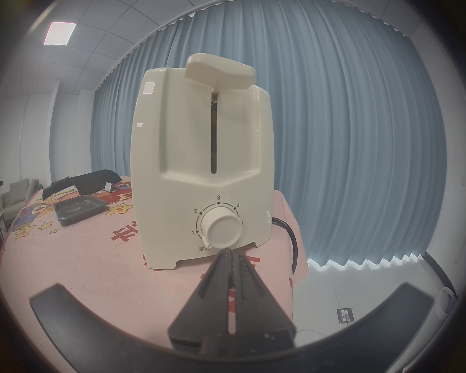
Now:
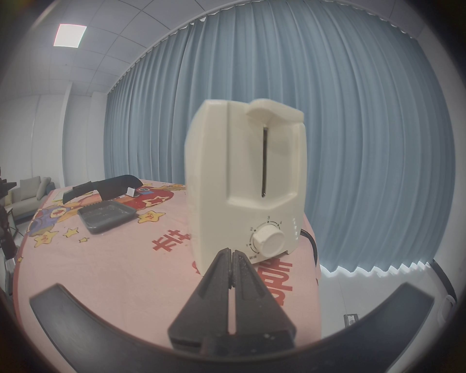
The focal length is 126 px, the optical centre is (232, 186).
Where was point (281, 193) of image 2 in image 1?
[237, 168]
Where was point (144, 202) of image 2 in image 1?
[119, 196]
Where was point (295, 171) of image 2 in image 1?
[255, 143]
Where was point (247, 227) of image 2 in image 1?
[191, 210]
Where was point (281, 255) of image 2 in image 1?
[246, 247]
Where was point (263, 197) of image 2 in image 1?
[213, 173]
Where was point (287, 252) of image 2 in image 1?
[254, 244]
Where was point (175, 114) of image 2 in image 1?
hidden
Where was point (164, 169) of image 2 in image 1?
hidden
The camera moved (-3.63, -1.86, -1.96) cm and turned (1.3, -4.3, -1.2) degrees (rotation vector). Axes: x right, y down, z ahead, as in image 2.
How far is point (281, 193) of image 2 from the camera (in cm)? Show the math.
Same point in image 1: (237, 168)
Lens distortion: small
Without the rotation = (237, 168) rotated by (-1.3, 4.3, 1.2) degrees = (247, 171)
Shift in x = 247 - 281 = -34 px
Pixels from centre = 247 - 232 = 15 px
Depth = (focal length * move right - pixels from centre * move ahead) / shift = (126 * (-3.63) - 15 * (-1.96)) / (-34) = (-457.38 - (-29.4)) / (-34) = -427.98 / (-34) = 12.6 cm
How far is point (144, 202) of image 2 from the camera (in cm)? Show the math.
Same point in image 1: (119, 196)
Lens distortion: too large to triangulate
Depth by eye: about 31.0 cm
